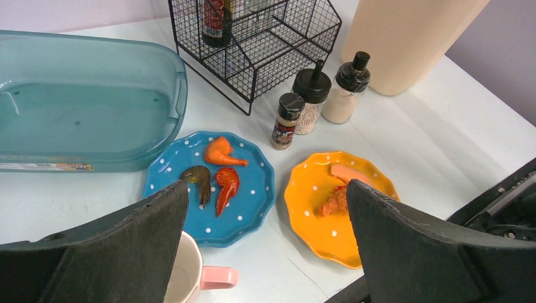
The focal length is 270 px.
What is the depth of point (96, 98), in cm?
49.9
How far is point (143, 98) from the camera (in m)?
0.515
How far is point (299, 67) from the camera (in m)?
0.636
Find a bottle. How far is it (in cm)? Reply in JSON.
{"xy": [352, 77], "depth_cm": 47.1}
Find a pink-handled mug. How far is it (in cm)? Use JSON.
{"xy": [194, 278], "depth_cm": 26.3}
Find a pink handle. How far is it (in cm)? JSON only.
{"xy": [218, 277], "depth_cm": 27.4}
